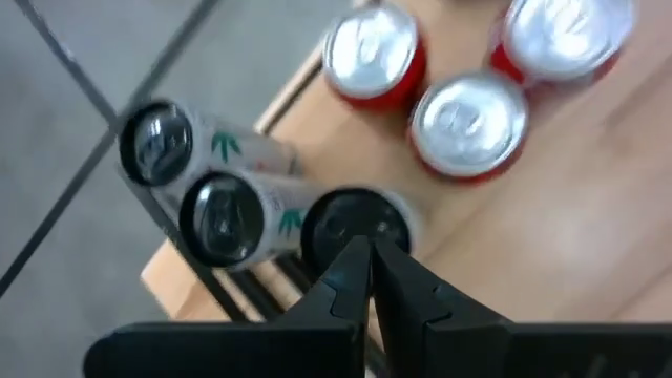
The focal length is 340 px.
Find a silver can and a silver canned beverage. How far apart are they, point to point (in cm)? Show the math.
Silver can: at (179, 143), depth ≈ 19.3 cm
Silver canned beverage: at (244, 209), depth ≈ 17.8 cm
Gap across the image ≈ 5.5 cm
Depth gap = 19.3 - 17.8 = 1.5 cm
Total distance = sqrt(gap across the image^2 + depth gap^2) = sqrt(5.5^2 + 1.5^2) = 5.7 cm
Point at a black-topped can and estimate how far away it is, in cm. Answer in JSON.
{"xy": [370, 211], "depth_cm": 15.9}
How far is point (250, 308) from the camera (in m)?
0.388
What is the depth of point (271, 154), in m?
0.268
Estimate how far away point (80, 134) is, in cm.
166.1
